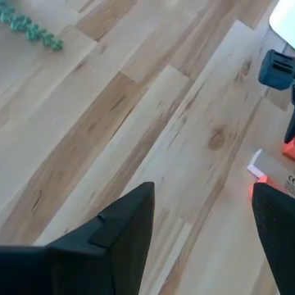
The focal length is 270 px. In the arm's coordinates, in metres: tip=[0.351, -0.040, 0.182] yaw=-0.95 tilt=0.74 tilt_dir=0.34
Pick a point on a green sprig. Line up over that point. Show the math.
Green sprig: pixel (26, 30)
Going straight down, the gripper lands at: (148, 228)
Offset right in the image ≈ -0.159 m
Offset up in the image ≈ 0.224 m
Image right, in the arm's axes = (cos(yaw), sin(yaw)) = (cos(-0.95), sin(-0.95)) = (0.582, -0.813)
Image up, in the arm's axes = (-sin(yaw), cos(yaw)) = (0.813, 0.582)
Move = offset right × image right + offset up × image up = -0.159 × (0.582, -0.813) + 0.224 × (0.813, 0.582) = (0.090, 0.260) m
Target = tip + move = (0.351, -0.040) + (0.090, 0.260) = (0.441, 0.220) m
Length of the move = √(0.090² + 0.260²) = 0.275 m
Lined up before moving (within 0.02 m)? 0.275 ≥ 0.02, so no
